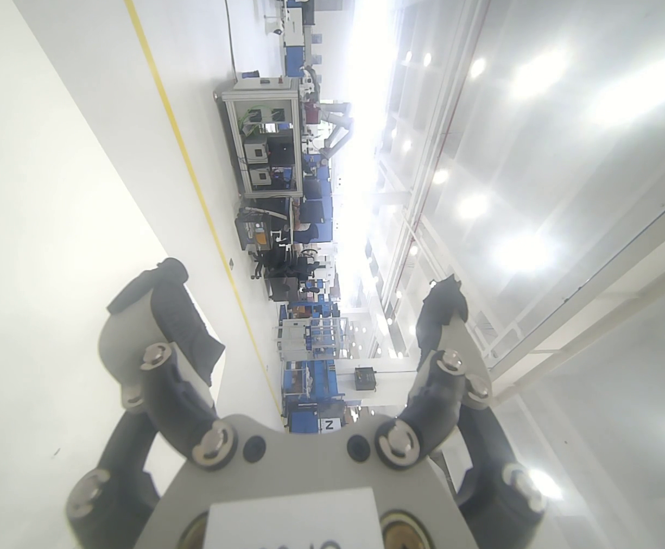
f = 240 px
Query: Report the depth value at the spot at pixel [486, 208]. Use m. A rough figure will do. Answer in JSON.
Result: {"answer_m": 5.1}
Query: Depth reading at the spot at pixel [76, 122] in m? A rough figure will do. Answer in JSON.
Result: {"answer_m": 0.3}
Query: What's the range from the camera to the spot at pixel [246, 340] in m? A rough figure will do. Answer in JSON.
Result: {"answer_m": 3.3}
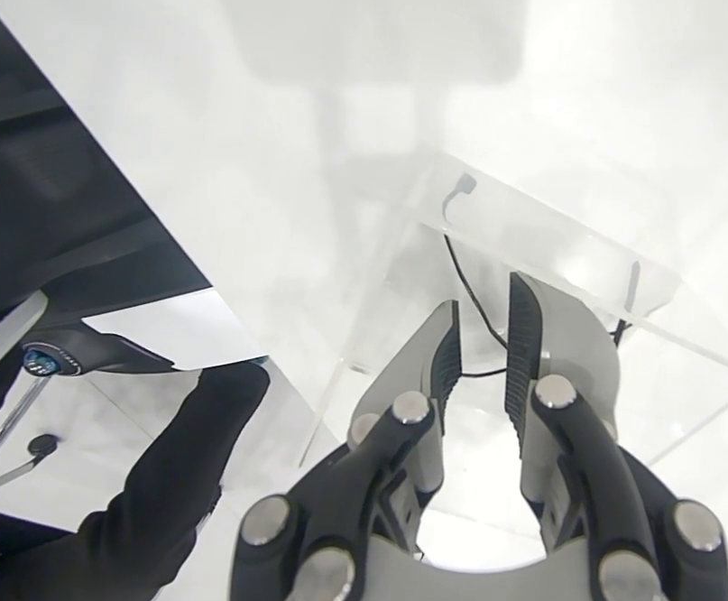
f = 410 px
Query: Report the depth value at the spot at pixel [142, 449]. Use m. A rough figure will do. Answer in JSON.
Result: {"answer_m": 1.5}
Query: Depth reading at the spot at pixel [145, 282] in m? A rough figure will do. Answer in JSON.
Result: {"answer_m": 0.6}
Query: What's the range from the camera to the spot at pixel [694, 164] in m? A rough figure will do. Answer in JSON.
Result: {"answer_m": 0.1}
